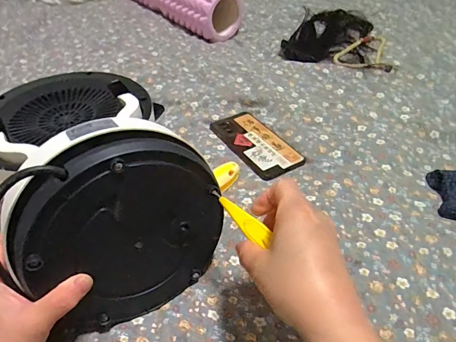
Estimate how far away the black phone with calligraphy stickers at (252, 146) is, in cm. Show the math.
Opposite edges: (210, 124), (305, 160)
Actual size ≈ 16.2 cm
Size in the image = √((305 - 210)² + (160 - 124)²) = 102 px
Focal length ≈ 350 px
Depth = focal length · actual size / size in the image = 350 · 16.2 / 102 = 55.6 cm
